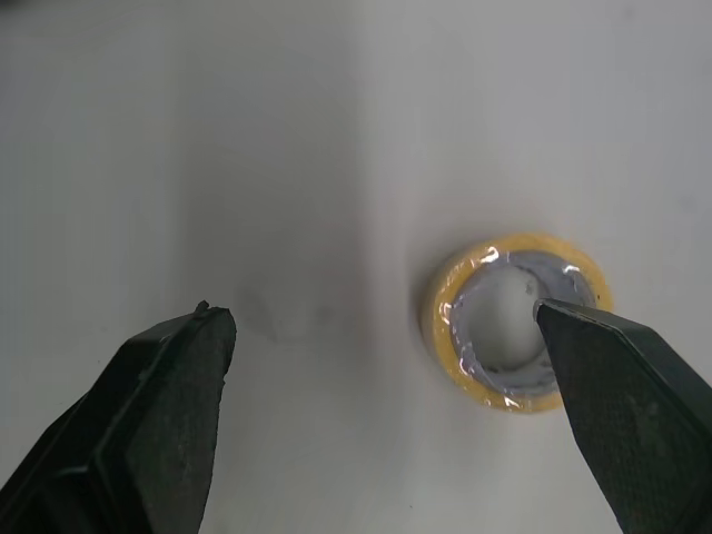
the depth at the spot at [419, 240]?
118 mm
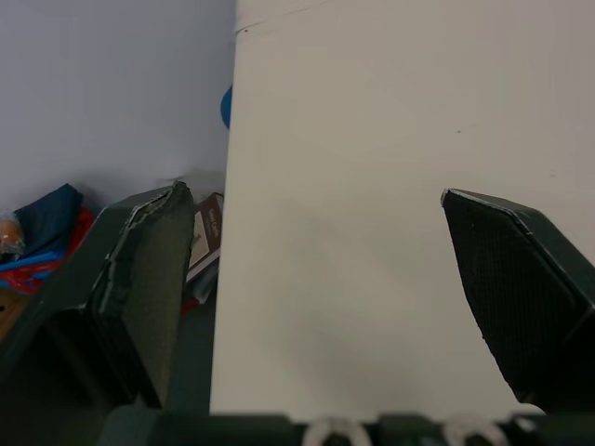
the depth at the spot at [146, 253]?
65 mm
